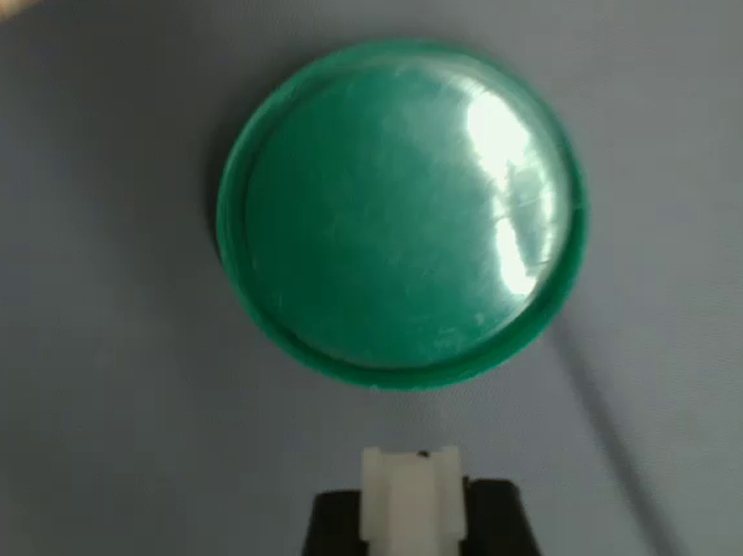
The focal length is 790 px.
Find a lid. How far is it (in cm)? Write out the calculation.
Pixel: (399, 211)
Edges: (242, 301), (562, 128)
Apparent size = sqrt((562 - 242)**2 + (301 - 128)**2) = 364 px
Physical size ~ 8.8 cm
Depth = focal length * physical size / apparent size = 790 * 8.8 / 364 = 19.1 cm
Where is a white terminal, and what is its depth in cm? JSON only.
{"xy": [413, 491], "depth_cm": 10.6}
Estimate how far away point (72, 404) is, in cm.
21.2
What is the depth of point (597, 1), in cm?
18.0
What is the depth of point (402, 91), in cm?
18.2
